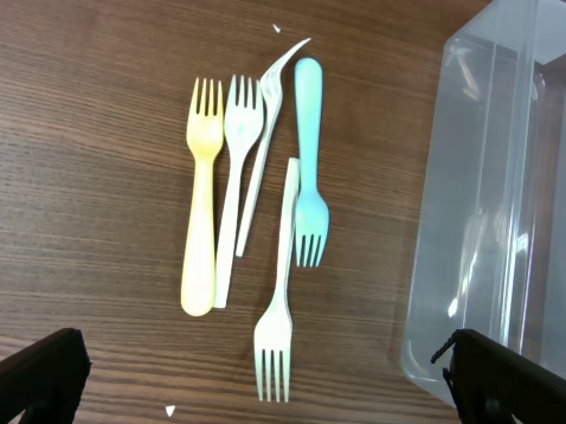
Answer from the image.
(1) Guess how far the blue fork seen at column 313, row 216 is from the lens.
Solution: Estimated at 274 millimeters.
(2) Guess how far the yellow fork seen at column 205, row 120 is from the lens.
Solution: Estimated at 268 millimeters.
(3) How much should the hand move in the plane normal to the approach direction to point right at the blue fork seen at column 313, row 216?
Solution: It's 31 millimeters to the right and 51 millimeters down in the gripper's frame.
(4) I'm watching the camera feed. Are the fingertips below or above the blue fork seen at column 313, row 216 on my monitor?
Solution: In the photo, the fingertips are below the blue fork seen at column 313, row 216.
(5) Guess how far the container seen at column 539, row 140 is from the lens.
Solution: Estimated at 351 millimeters.
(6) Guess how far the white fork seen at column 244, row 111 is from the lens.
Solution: Estimated at 267 millimeters.
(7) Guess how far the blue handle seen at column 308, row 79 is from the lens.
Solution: Estimated at 291 millimeters.
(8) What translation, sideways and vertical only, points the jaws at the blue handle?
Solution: 29 millimeters to the right and 34 millimeters up.
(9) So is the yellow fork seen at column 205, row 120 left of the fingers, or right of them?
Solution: Left.
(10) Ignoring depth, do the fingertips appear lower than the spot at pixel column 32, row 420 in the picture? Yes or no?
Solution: No.
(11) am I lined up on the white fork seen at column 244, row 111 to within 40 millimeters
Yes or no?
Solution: yes
